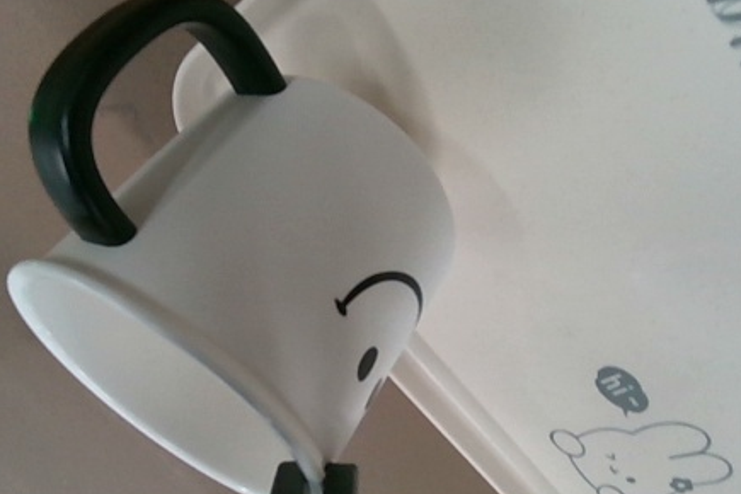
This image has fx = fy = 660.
Is the white cup more than 20 centimeters in width?
No
Ranking the tray and the white cup by distance from the camera, which comes out farther? Tell me briefly.
The tray is the more distant one.
